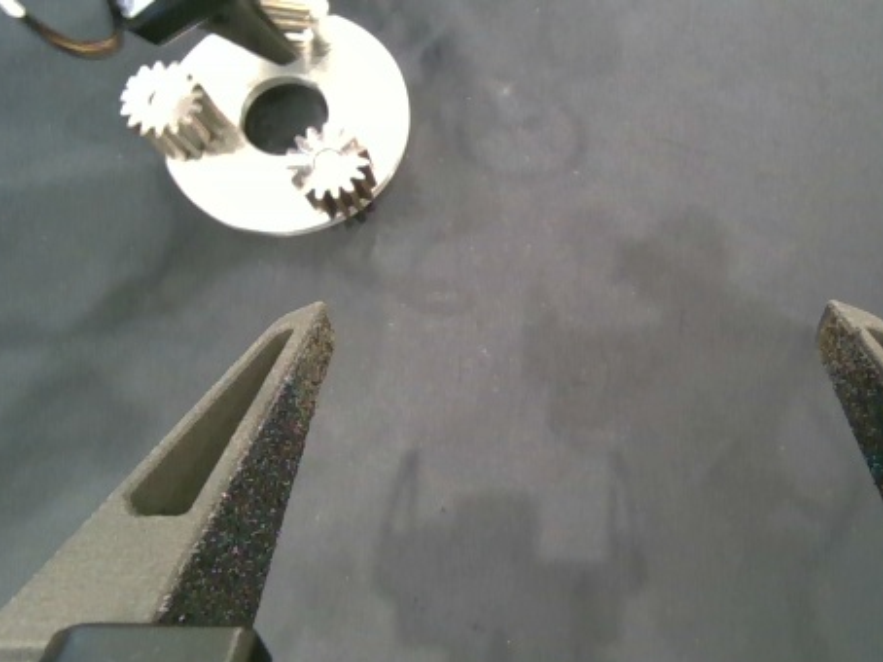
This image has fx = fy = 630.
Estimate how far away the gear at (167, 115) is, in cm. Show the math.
Actual size ≈ 3.9 cm
Endpoints: (144, 136), (200, 88)
Size in the image = √((200 - 144)² + (136 - 88)²) = 74 px
Distance from the camera = focal length · actual size / size in the image = 630 · 3.9 / 74 = 33.2 cm
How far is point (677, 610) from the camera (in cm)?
31.4
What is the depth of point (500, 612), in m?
0.31
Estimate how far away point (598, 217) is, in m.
0.36
